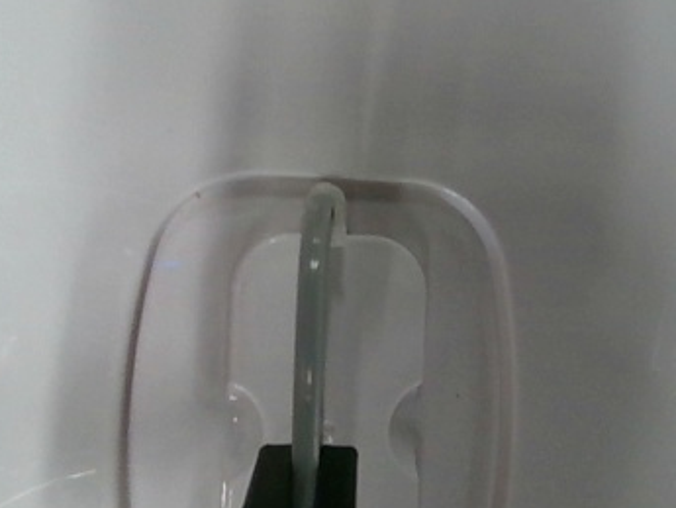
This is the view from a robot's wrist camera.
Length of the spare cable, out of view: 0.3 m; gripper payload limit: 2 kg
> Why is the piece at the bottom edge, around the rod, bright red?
It isn't red; it's black.
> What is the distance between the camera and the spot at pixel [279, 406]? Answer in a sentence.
From where the picture was taken, the spot at pixel [279, 406] is about 19.4 cm away.
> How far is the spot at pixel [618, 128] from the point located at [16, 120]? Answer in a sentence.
Going straight from the spot at pixel [618, 128] to the point located at [16, 120] covers 15.0 cm.
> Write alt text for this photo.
A pale, slightly curved rod or tube held by a black gripper in front of a whitish surface with a rounded, recessed panel.
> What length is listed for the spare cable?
The spare cable is listed as 0.3 m long.
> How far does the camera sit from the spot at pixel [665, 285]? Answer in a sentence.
In this image, the depth of the spot at pixel [665, 285] is roughly 19.8 cm.
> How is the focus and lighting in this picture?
The picture is soft and a bit blurry, with dim, greyish light and faint shadows.
